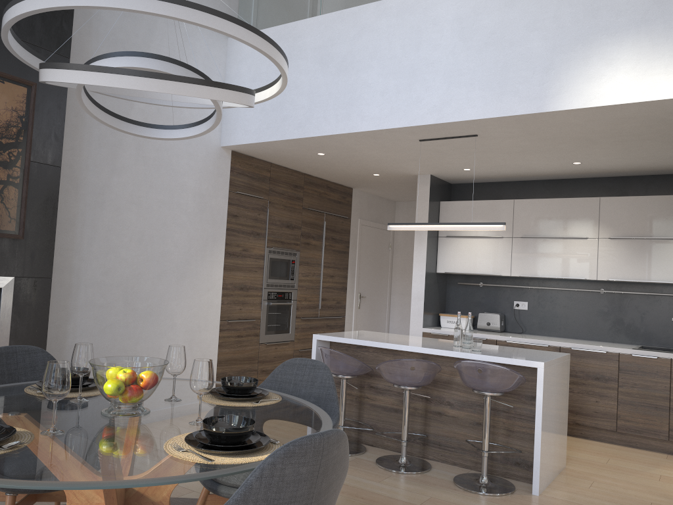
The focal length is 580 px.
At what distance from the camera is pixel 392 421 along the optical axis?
456 centimetres

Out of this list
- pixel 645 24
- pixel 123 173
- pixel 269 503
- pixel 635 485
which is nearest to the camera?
pixel 269 503

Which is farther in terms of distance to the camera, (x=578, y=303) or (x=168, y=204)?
(x=578, y=303)

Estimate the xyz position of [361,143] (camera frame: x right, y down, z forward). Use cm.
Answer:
(22, -95, 505)

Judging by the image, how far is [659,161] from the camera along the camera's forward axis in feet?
16.7

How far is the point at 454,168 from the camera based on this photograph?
5.87 meters

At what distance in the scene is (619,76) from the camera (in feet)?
12.0

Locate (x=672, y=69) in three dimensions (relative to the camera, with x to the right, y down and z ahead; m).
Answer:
(2.01, -1.10, 3.49)

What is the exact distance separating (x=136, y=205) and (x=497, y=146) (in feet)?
9.95

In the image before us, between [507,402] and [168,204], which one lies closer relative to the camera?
[507,402]

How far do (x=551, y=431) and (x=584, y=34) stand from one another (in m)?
2.65

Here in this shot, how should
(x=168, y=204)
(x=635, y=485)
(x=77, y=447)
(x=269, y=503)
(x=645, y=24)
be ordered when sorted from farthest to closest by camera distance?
(x=168, y=204)
(x=635, y=485)
(x=645, y=24)
(x=77, y=447)
(x=269, y=503)

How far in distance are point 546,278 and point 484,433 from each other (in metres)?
2.67

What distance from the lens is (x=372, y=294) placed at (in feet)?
26.3

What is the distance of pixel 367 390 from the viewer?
15.4ft

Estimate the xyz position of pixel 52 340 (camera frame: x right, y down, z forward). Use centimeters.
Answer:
(-203, 63, 417)

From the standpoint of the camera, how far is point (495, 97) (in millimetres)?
4077

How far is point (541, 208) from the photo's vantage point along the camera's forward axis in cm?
589

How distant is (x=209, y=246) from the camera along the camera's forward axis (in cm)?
543

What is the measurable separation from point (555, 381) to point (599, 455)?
1.22 metres

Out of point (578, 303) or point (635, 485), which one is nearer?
point (635, 485)

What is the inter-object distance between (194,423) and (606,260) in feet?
15.4

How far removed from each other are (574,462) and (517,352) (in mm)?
1062
